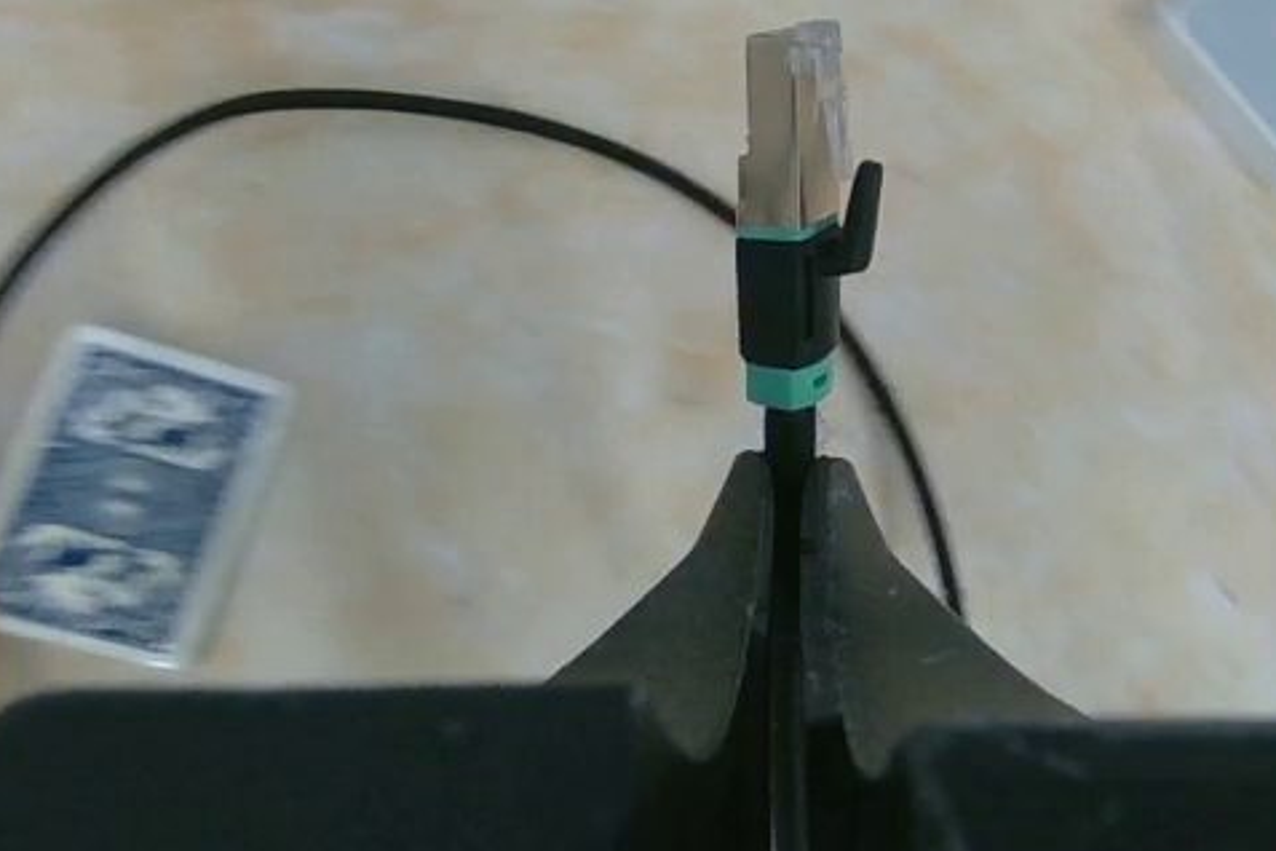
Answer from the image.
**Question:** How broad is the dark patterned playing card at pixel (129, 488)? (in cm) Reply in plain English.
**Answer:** In reality, the dark patterned playing card at pixel (129, 488) is 7.1 centimeters wide.

